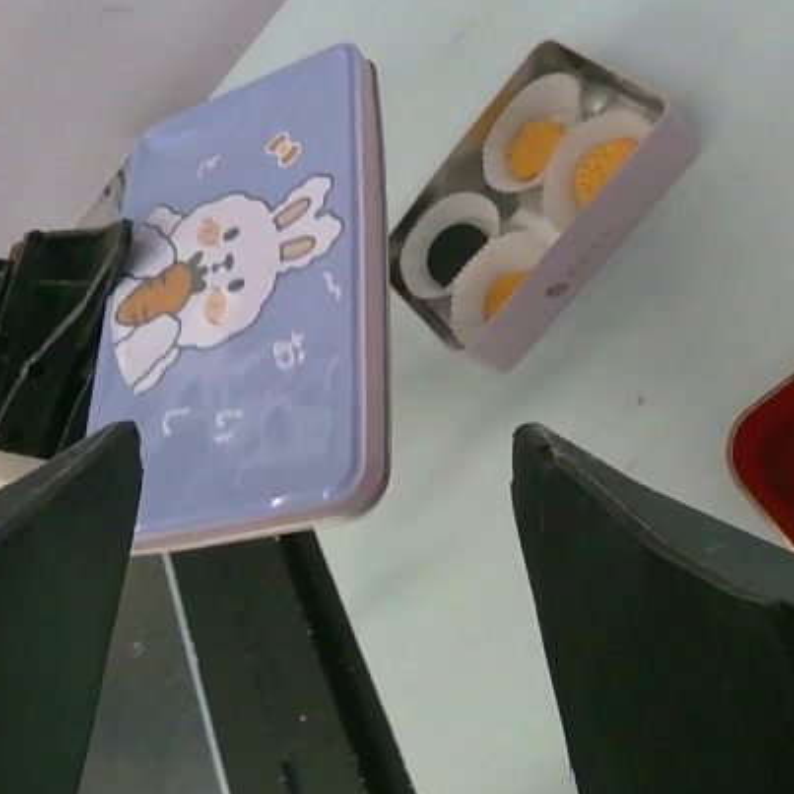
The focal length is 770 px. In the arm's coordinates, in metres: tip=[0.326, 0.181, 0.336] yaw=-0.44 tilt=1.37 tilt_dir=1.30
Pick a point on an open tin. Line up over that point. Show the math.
Open tin: at (554, 194)
Going straight down, the gripper lands at: (750, 582)
Gap right in the image ~ -0.058 m
Gap up in the image ~ 0.238 m
Image right, in the arm's axes = (cos(yaw), sin(yaw)) = (cos(-0.44), sin(-0.44)) = (0.905, -0.426)
Image up, in the arm's axes = (-sin(yaw), cos(yaw)) = (0.426, 0.905)
Move = gap right * image right + gap up * image up = -0.058 * (0.905, -0.426) + 0.238 * (0.426, 0.905) = (0.049, 0.240) m
Target = tip + move = (0.326, 0.181) + (0.049, 0.240) = (0.375, 0.421) m
Length of the move = sqrt(0.049**2 + 0.240**2) = 0.245 m
Already lined up (within 0.02 m)? 0.245 >= 0.02, so no
